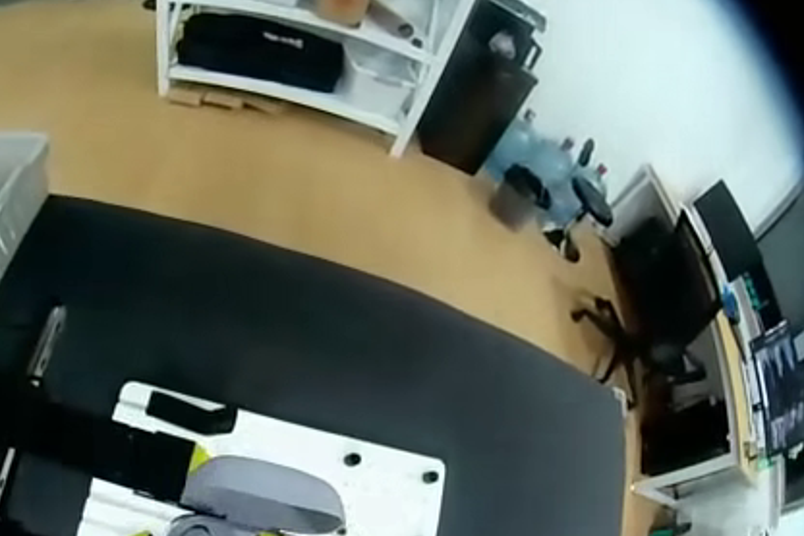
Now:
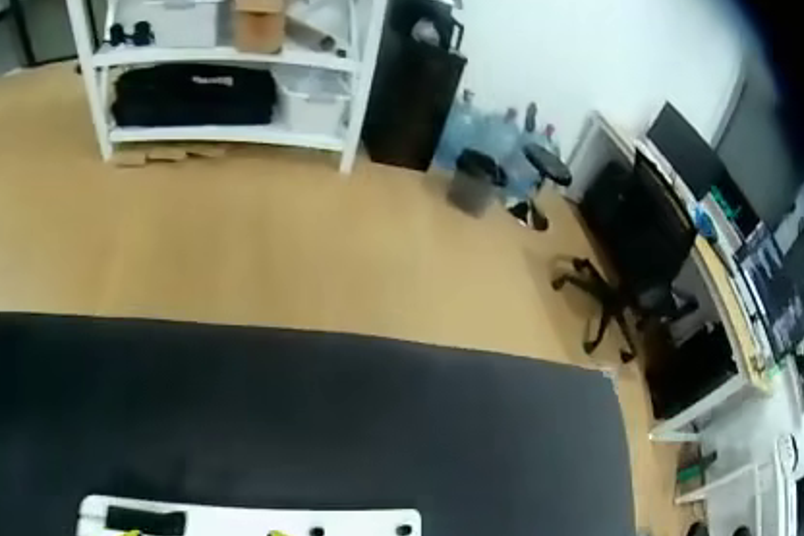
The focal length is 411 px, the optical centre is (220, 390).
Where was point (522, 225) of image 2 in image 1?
[555, 251]
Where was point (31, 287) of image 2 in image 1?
hidden
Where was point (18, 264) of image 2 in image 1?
[55, 177]
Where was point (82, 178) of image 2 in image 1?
[134, 107]
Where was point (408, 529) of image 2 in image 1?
[435, 477]
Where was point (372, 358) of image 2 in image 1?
[420, 313]
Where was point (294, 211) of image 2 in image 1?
[339, 181]
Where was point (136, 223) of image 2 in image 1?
[181, 159]
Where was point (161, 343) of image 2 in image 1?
[224, 251]
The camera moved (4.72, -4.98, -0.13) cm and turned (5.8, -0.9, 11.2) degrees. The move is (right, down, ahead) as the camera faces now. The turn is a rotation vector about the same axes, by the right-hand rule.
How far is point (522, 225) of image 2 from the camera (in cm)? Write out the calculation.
Match in image 1: (555, 251)
Lens distortion: too large to triangulate
Estimated depth ≈ 159.1 cm
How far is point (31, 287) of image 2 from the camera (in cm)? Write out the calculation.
Match in image 1: hidden, so can't triangulate
Estimated depth ≈ 139.6 cm
